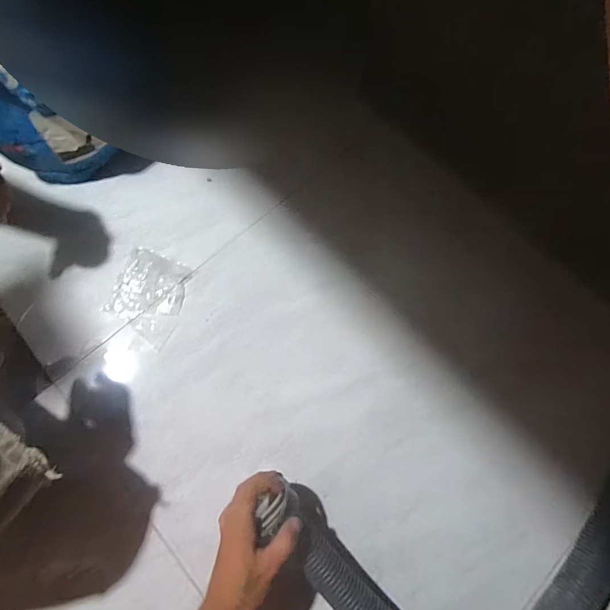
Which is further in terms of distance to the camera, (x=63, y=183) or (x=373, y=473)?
(x=63, y=183)

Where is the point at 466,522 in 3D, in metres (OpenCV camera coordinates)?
(0.198, 0.270, 0.518)

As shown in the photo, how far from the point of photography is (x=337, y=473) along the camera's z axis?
526mm

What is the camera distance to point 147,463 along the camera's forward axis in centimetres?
50.3

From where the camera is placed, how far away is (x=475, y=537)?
51.2 cm

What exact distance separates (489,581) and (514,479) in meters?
0.121

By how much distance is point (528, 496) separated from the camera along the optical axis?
0.523 m

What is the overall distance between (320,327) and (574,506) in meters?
0.374

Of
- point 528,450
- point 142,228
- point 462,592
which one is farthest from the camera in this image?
point 142,228

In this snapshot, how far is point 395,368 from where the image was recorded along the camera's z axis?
57.2 cm

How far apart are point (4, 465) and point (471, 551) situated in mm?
522

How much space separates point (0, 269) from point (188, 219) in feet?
0.939

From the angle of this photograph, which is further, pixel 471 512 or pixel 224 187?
pixel 224 187

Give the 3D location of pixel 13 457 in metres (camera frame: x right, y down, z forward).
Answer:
(-0.267, 0.138, 0.343)

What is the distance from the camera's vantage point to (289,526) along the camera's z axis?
16.75 inches

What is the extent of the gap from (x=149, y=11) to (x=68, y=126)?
0.218 m

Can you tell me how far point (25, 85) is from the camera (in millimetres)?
476

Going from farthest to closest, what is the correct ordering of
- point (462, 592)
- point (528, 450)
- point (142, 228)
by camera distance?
1. point (142, 228)
2. point (528, 450)
3. point (462, 592)

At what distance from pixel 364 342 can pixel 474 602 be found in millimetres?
325

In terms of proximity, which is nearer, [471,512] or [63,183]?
[471,512]

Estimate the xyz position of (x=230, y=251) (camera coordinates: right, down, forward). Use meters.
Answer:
(-0.122, -0.087, 0.612)

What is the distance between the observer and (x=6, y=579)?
56.7cm

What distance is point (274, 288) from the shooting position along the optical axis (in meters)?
0.582
